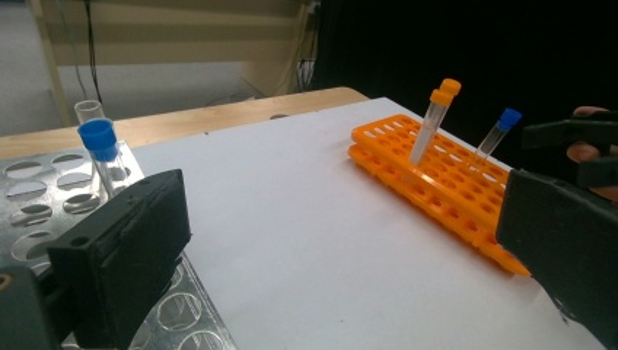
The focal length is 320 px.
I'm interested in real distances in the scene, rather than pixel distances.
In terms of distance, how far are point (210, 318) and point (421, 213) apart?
28.4 centimetres

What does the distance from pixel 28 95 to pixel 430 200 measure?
2090mm

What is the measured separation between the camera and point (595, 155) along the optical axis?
30.8cm

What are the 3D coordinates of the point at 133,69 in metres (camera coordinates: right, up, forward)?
(-1.180, 0.711, 2.115)

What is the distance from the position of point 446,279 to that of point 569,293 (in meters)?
0.251

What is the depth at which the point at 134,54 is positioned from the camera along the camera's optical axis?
1369 millimetres

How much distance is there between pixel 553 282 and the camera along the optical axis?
74 millimetres

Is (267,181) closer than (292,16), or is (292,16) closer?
(267,181)

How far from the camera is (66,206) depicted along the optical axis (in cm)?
18.5

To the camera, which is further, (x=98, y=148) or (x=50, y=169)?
(x=50, y=169)

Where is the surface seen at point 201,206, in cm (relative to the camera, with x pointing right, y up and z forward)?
(-10.4, -3.1, 30.9)

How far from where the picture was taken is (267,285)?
10.05 inches

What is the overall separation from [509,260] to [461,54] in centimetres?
99.5

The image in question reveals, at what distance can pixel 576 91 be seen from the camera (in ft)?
2.817

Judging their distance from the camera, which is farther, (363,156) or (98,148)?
(363,156)

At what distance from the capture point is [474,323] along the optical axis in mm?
268

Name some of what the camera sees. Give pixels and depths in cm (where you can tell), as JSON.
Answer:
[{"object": "blue-capped tube", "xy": [101, 149], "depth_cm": 16.4}, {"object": "uncapped clear tube", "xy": [89, 111]}]

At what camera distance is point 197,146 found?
0.387 meters
